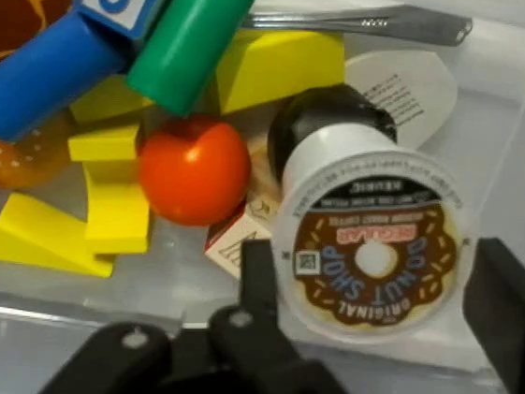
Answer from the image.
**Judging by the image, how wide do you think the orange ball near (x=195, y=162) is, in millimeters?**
That'd be about 49 mm.

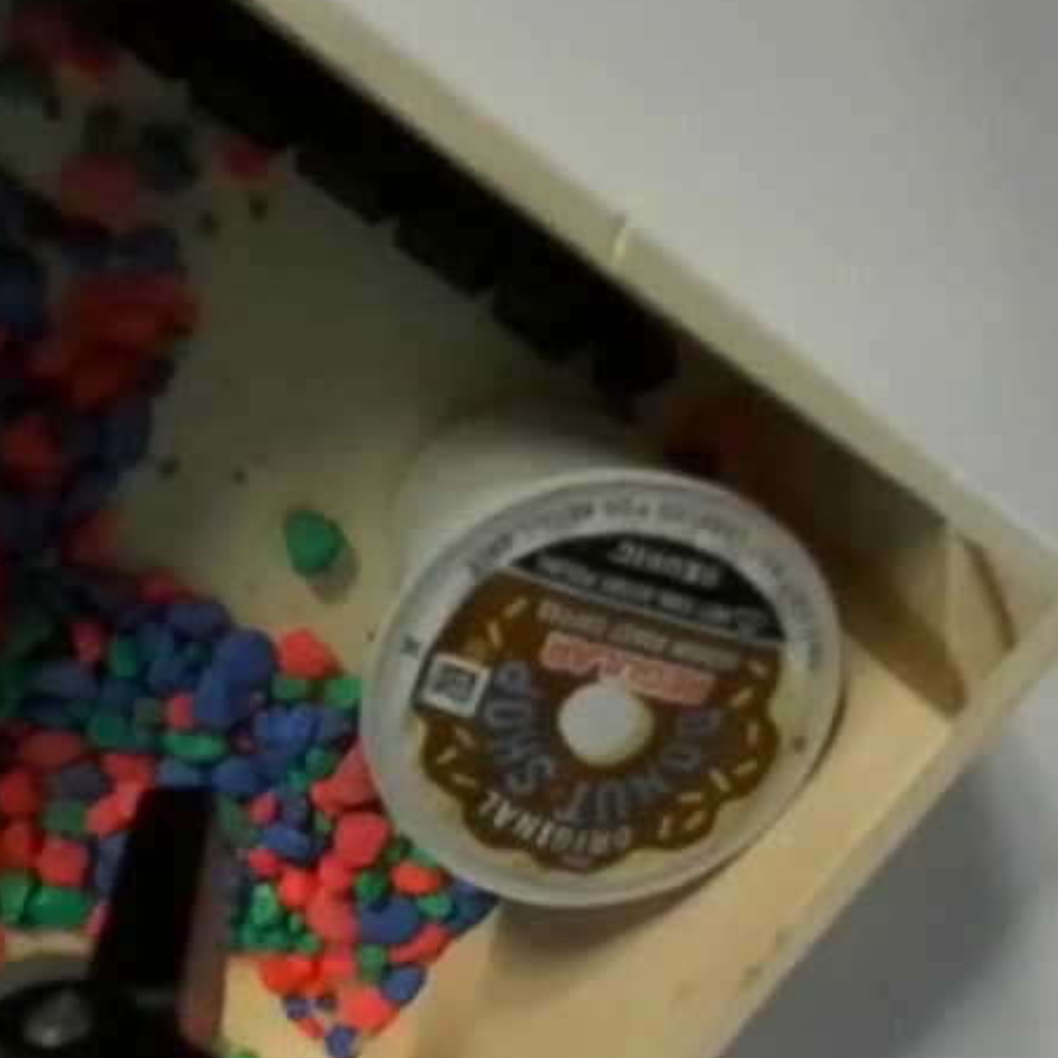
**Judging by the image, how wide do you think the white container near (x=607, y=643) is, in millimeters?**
That'd be about 49 mm.

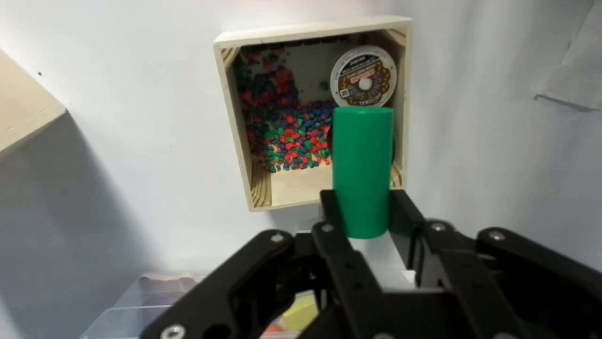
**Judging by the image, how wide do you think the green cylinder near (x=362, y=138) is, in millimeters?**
That'd be about 27 mm.

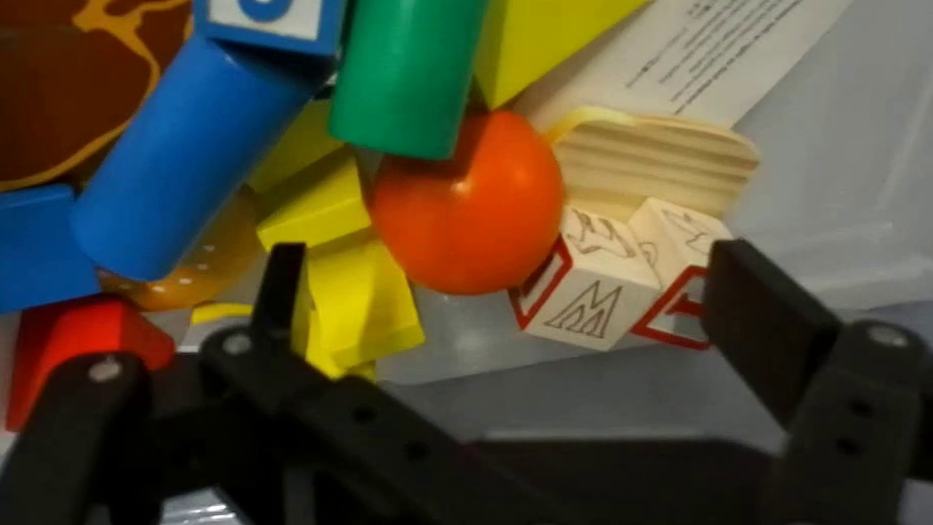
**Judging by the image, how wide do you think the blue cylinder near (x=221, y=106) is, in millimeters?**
That'd be about 27 mm.

